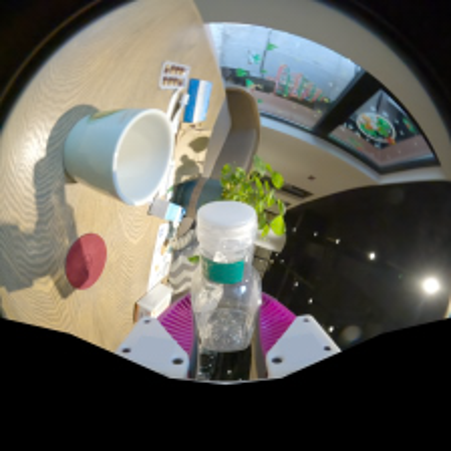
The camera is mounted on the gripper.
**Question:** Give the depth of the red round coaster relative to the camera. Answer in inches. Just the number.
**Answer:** 7.3

